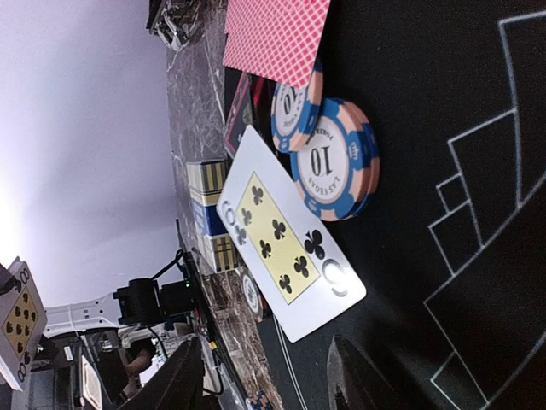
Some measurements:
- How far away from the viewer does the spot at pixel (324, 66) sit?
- Depth: 89mm.
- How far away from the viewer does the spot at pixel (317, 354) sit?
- Depth: 129mm.
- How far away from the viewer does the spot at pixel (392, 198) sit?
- Depth: 74mm.
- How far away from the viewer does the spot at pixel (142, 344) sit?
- Depth: 1302mm.
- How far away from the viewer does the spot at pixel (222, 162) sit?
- Depth: 221mm.
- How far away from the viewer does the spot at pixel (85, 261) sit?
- Depth: 627mm.
